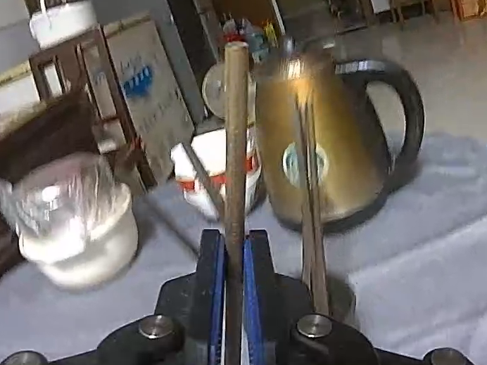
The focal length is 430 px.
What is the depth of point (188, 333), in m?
0.08
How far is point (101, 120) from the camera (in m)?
1.67
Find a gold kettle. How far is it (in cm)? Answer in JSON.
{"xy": [359, 172], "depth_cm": 48.3}
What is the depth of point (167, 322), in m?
0.08
